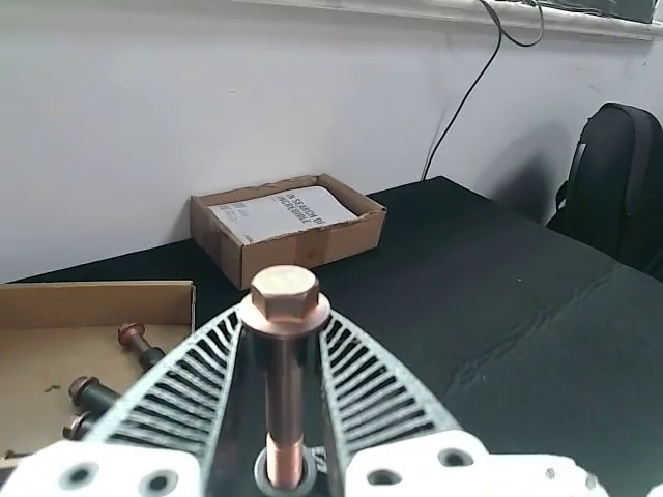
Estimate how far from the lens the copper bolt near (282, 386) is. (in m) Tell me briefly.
Roughly 0.127 m from the viewpoint.
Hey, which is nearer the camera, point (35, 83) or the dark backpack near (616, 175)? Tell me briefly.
Point (35, 83) is closer to the camera.
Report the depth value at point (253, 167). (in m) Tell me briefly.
I'd estimate 0.670 m.
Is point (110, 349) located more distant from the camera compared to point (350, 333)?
Yep
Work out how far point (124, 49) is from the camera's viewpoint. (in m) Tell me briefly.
Roughly 0.506 m from the viewpoint.
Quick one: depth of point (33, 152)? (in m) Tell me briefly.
I'd estimate 0.493 m.
